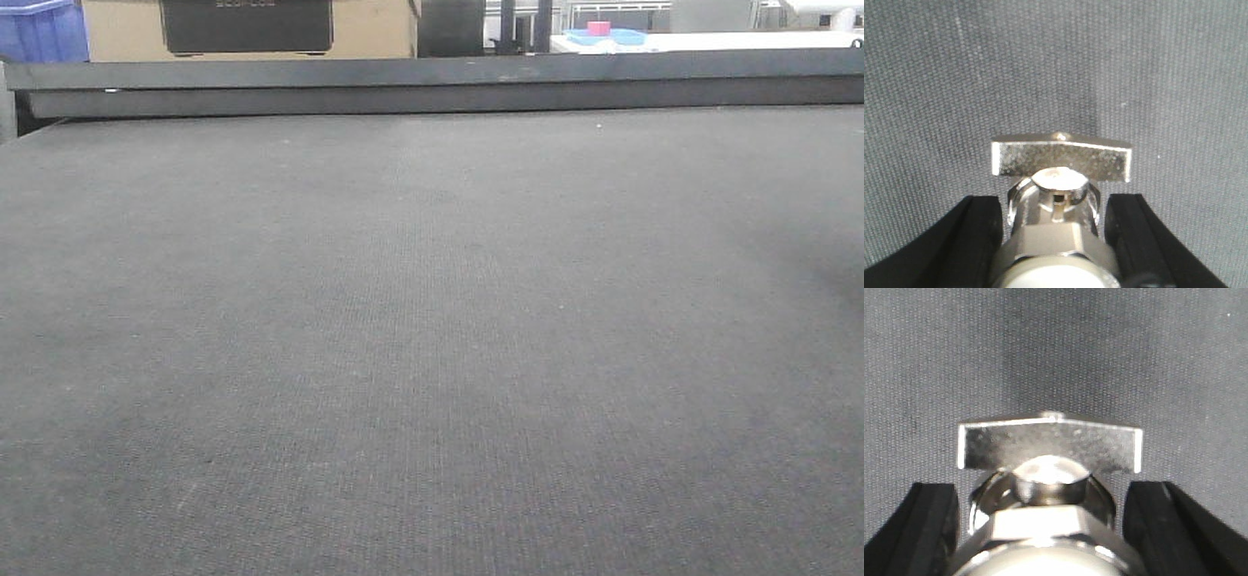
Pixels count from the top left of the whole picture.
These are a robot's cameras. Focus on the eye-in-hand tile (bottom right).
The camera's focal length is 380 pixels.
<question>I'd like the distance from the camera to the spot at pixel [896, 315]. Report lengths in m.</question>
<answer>0.202 metres.</answer>
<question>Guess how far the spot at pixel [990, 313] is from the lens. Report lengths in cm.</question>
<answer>20.4 centimetres.</answer>
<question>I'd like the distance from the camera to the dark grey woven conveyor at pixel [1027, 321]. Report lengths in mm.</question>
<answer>207 millimetres.</answer>
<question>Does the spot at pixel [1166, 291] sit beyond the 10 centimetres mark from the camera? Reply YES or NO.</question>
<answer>YES.</answer>
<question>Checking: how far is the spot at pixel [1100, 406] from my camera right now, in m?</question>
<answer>0.216 metres.</answer>
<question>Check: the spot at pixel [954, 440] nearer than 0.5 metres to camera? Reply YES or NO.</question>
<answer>YES.</answer>
